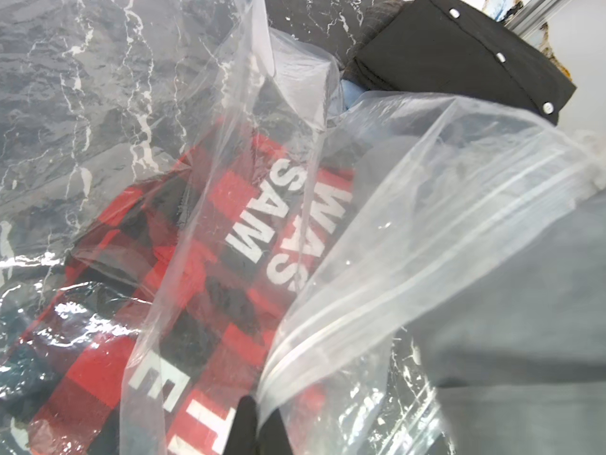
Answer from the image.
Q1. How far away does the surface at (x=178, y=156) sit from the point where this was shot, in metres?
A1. 0.302 metres.

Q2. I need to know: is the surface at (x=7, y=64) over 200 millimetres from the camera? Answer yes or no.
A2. Yes.

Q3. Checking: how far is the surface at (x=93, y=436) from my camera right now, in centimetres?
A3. 20.6 centimetres from the camera.

